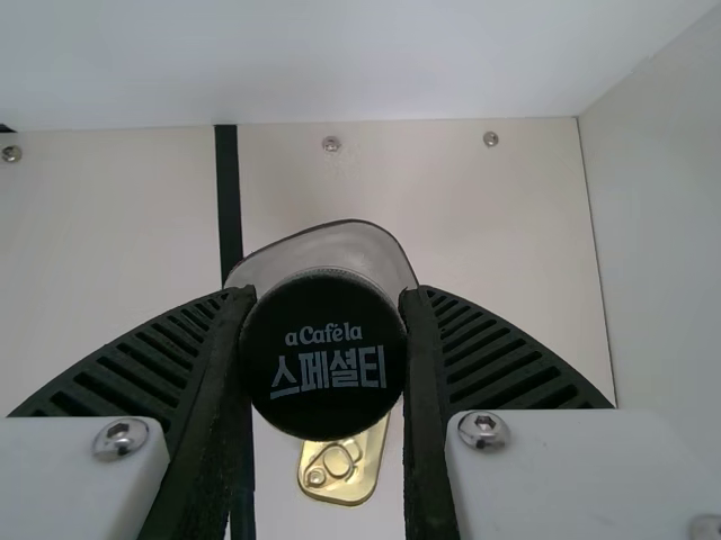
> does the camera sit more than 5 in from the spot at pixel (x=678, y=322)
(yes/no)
Yes
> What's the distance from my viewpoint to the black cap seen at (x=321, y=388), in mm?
97 mm
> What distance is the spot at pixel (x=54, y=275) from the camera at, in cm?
34.0 cm
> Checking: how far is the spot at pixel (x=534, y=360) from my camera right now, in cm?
8.6 cm
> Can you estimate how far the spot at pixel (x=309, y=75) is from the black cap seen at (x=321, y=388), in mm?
271 mm
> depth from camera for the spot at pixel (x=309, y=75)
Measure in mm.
312 mm
